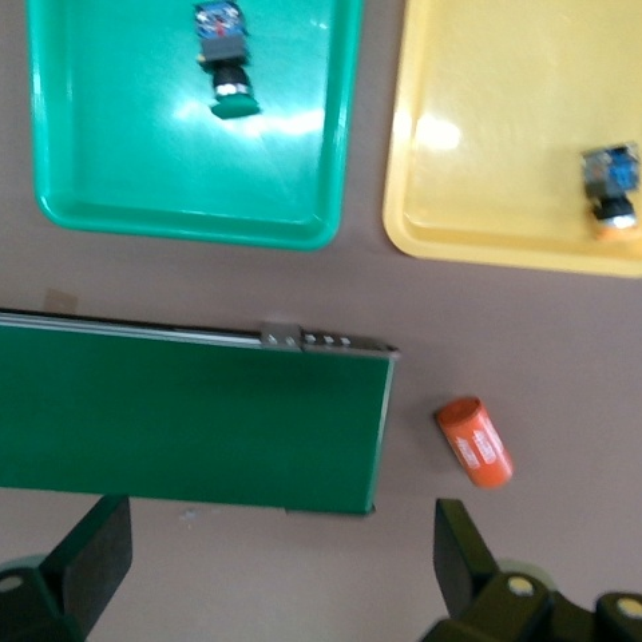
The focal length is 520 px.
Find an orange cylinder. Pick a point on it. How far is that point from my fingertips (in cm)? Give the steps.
Where the fingertips would meet: pixel (287, 511), depth ≈ 16.4 cm
Orange cylinder: pixel (466, 424), depth ≈ 47.9 cm
Forward = object depth − fingertip depth = 47.9 − 16.4 = 31.5 cm
Right of the fingertips ≈ 14.4 cm
Down from the fingertips ≈ 3.4 cm
Straight-line distance = √(forward² + right² + down²) = √(31.5² + 14.4² + 3.4²) = 34.8 cm
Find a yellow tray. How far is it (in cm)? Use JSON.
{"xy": [515, 86], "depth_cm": 43.3}
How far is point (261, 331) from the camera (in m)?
0.456
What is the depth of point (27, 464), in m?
0.440
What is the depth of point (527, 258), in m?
0.454
